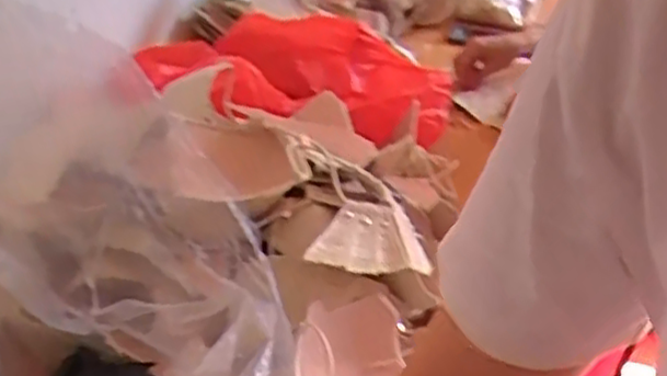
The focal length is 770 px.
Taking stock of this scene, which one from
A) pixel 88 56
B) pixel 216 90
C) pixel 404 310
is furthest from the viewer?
pixel 216 90

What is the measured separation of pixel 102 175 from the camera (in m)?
0.672

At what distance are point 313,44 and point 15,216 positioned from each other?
0.454 meters

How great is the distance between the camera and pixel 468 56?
1.211 metres

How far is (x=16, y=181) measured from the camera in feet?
2.455

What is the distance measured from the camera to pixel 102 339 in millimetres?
632

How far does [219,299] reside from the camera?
584mm

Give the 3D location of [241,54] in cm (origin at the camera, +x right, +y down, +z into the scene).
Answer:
(-10.5, -15.3, 87.6)

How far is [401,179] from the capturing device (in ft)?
2.854

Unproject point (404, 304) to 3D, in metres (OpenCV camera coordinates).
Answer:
(0.067, 0.109, 0.718)

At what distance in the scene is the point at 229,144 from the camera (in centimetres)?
69.1

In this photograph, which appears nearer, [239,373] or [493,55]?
[239,373]

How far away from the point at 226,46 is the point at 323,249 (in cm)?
32.7

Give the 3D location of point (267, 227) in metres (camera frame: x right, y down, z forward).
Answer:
(-0.060, 0.036, 0.701)

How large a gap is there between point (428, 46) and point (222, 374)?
890 millimetres

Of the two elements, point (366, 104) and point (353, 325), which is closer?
point (353, 325)

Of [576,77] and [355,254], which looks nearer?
[576,77]

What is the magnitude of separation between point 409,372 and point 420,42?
96.4 cm

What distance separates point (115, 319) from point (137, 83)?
247mm

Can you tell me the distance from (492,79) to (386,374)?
623 millimetres

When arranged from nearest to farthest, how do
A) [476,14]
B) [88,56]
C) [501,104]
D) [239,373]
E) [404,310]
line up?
[239,373] < [88,56] < [404,310] < [501,104] < [476,14]

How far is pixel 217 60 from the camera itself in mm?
853

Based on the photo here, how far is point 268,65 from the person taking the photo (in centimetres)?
91.1
